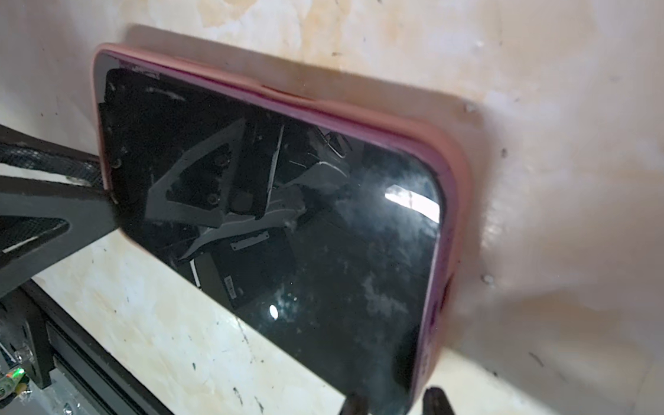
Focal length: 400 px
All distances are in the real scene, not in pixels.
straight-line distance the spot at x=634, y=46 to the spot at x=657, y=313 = 0.050 meters.
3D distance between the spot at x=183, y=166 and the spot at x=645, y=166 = 0.128 meters.
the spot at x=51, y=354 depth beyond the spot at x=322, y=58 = 0.236 meters.
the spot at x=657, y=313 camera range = 0.073 meters.
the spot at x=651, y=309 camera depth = 0.073 meters.
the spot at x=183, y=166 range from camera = 0.138 meters.
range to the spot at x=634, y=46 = 0.063 meters.
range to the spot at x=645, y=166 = 0.067 meters.
